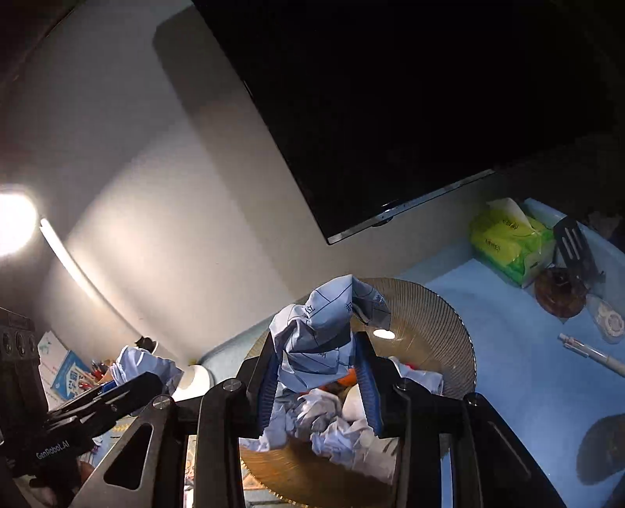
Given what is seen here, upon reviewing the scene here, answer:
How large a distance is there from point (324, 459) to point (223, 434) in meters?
0.222

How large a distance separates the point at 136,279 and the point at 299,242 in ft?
0.967

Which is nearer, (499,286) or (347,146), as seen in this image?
(347,146)

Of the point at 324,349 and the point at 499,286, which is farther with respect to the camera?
the point at 499,286

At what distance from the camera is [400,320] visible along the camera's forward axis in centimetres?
28.9

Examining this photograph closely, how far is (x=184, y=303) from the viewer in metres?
0.377

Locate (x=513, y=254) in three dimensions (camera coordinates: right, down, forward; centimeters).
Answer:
(27.4, -3.2, 24.8)

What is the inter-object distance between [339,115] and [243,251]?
23.6cm

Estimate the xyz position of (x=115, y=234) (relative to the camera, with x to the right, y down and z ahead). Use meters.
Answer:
(-0.327, -0.071, 0.290)

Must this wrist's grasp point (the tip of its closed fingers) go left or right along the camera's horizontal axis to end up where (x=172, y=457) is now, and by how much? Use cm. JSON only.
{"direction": "left", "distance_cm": 4.3}

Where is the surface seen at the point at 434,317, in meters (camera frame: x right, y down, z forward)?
(0.130, 0.044, 0.238)

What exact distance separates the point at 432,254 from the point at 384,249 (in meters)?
0.099

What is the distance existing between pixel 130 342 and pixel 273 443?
0.436 metres

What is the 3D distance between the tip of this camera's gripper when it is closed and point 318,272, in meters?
0.257

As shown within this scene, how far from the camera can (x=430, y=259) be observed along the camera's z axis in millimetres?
394

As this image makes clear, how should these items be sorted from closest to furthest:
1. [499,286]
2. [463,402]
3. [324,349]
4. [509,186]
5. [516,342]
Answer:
[463,402] < [324,349] < [516,342] < [499,286] < [509,186]

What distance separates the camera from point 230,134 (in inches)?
10.10

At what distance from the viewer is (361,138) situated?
18.6cm

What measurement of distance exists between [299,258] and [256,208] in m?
0.101

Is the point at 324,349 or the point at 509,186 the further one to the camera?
the point at 509,186

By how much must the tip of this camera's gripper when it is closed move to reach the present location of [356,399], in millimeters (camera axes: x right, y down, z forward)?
(42, 91, 97)

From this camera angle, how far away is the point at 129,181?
25.6 centimetres

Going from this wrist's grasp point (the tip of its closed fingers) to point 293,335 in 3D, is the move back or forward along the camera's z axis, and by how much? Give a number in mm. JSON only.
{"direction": "back", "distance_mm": 23}

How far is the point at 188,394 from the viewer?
0.366 metres

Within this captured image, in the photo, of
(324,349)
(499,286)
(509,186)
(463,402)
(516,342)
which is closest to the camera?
(463,402)

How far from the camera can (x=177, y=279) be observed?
0.353 metres

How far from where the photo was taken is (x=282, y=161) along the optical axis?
28.6 centimetres
